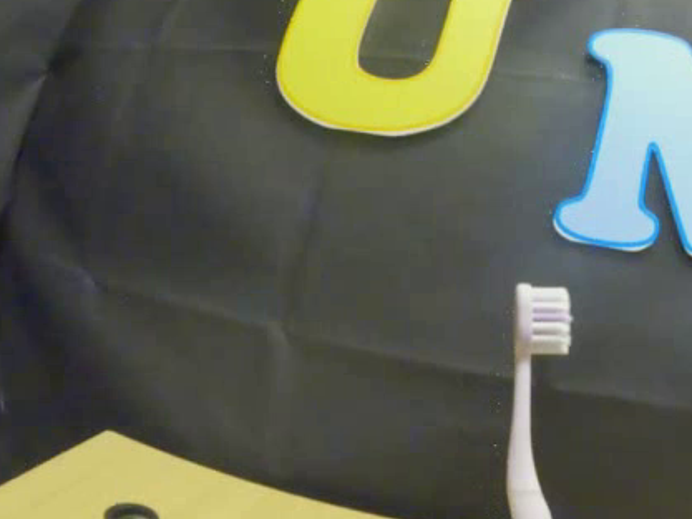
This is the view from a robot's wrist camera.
How much distance separates the camera from the point at (194, 191)? Round it. Reply in plain English.
Answer:
73 centimetres or so.
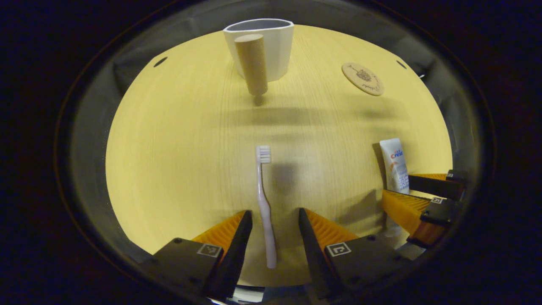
How much distance separates the camera from the point at (359, 159)? Round it. Reply in plain English.
Answer:
15 centimetres or so.
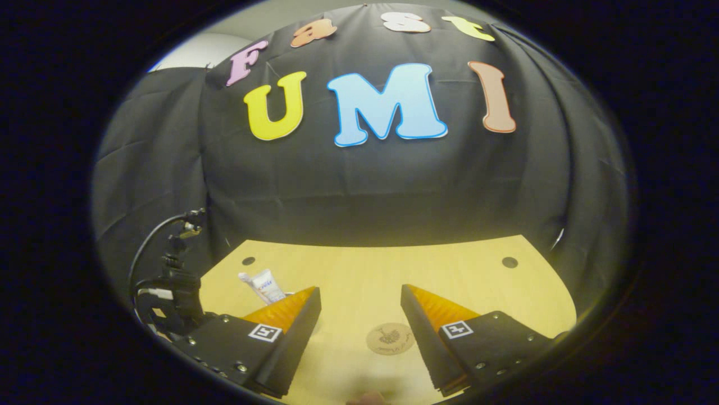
How much distance separates the camera from the point at (497, 130)? Round it. Reply in plain English.
Answer:
40 centimetres or so.
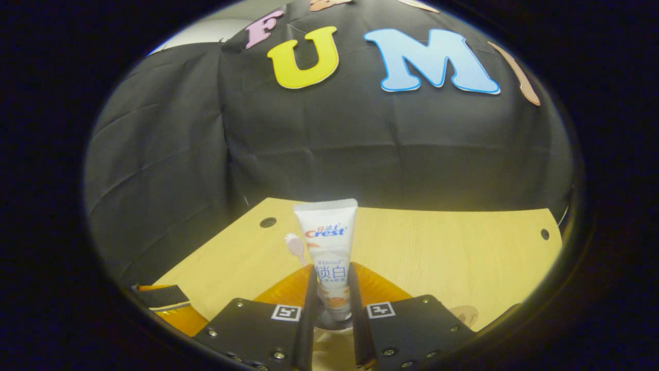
How much distance separates the camera from the point at (328, 162)? Round it. Reply in plain English.
Answer:
57 centimetres or so.
